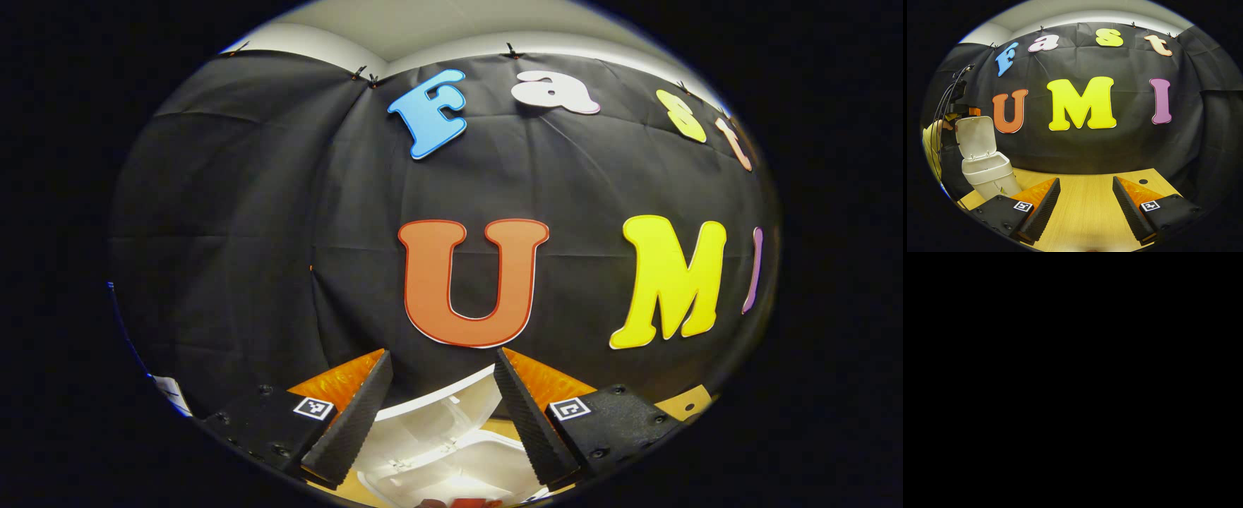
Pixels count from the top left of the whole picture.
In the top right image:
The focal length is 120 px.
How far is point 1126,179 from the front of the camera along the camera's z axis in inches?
21.80

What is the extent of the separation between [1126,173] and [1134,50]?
3.108 ft

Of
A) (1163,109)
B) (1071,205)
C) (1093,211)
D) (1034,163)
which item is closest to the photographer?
(1093,211)

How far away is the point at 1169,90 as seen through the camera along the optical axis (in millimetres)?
482

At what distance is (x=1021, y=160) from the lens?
0.698 m

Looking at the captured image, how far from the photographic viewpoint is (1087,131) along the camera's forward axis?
0.595 metres

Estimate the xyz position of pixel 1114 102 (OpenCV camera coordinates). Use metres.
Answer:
(0.207, -0.142, 0.556)

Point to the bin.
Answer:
(989, 175)

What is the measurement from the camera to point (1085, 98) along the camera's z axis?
1.891 feet

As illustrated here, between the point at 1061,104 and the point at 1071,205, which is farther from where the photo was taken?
the point at 1061,104

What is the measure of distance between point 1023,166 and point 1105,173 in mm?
583

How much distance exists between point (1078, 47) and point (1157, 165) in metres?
1.064

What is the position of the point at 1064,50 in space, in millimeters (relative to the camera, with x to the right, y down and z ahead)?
(-88, -571, 590)

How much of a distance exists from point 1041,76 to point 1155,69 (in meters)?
0.730

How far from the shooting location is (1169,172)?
0.562 meters

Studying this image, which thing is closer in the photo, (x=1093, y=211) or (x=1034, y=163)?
(x=1093, y=211)

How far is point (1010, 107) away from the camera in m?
0.668

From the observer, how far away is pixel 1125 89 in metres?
0.540
